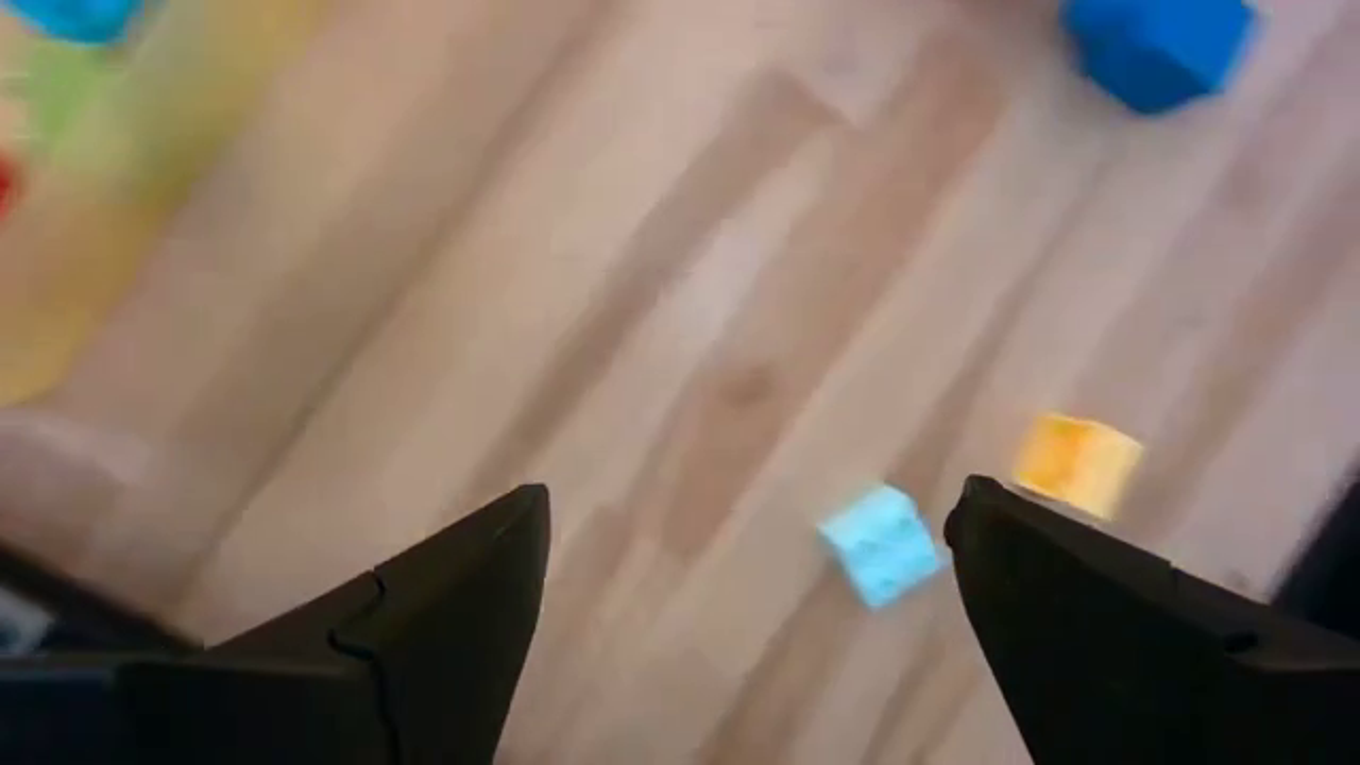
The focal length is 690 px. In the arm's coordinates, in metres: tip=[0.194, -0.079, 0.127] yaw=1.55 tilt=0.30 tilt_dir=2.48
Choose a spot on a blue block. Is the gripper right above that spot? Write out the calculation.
Blue block: at (876, 534)
Where the gripper would land: (645, 398)
Gap right in the picture ≈ 0.080 m
Gap up in the picture ≈ -0.048 m
Picture right, in the arm's axes = (cos(yaw), sin(yaw)) = (cos(1.55), sin(1.55)) = (0.021, 1.000)
Picture up, in the arm's axes = (-sin(yaw), cos(yaw)) = (-1.000, 0.021)
Move = gap right · picture right + gap up · picture up = 0.080 · (0.021, 1.000) + (-0.048) · (-1.000, 0.021) = (0.050, 0.079) m
Target = tip + move = (0.194, -0.079) + (0.050, 0.079) = (0.244, 0.000) m
Length of the move = √(0.050² + 0.079²) = 0.093 m
Lined up (within 0.02 m)? 0.093 ≥ 0.02, so no
